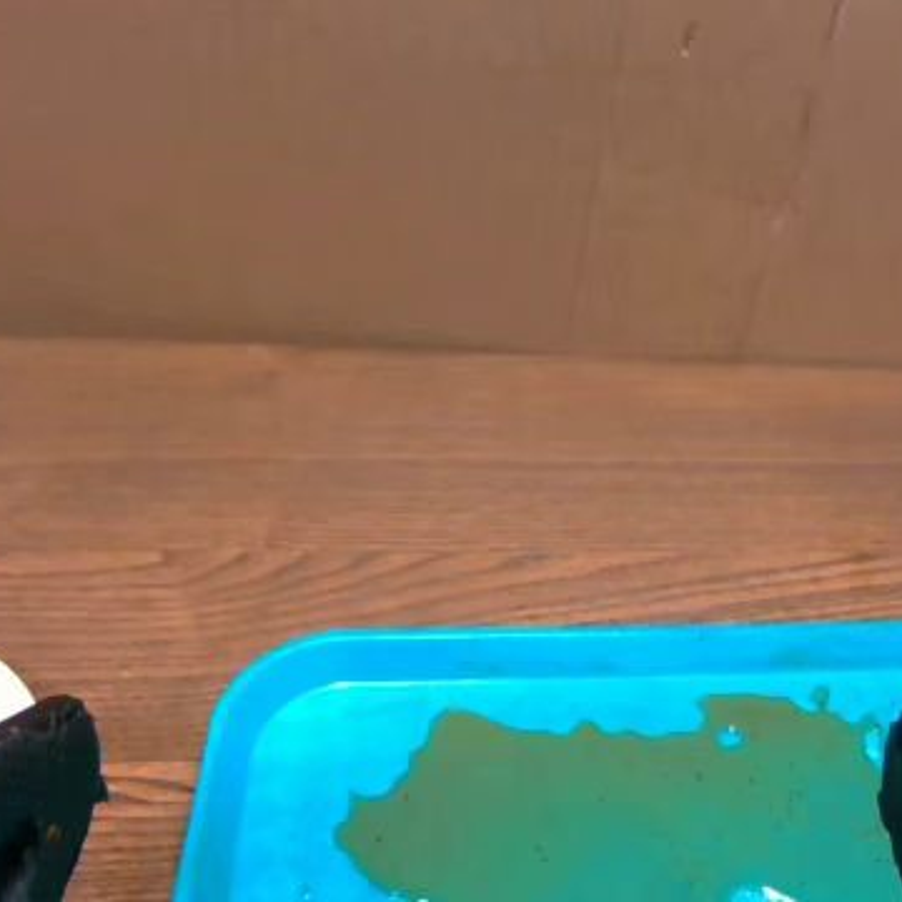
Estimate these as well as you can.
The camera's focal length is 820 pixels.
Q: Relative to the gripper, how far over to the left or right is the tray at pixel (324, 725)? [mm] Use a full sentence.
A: Measured left/right from the fingertips, the tray at pixel (324, 725) sits 61 mm left.
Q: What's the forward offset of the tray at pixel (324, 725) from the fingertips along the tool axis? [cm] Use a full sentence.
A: Depth-wise, along the approach, the tray at pixel (324, 725) lies in front of the fingers by 15.5 cm.
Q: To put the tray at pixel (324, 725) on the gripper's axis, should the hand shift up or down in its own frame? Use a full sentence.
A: For pointing at the tray at pixel (324, 725), the required vertical shift in the gripper's frame is down.
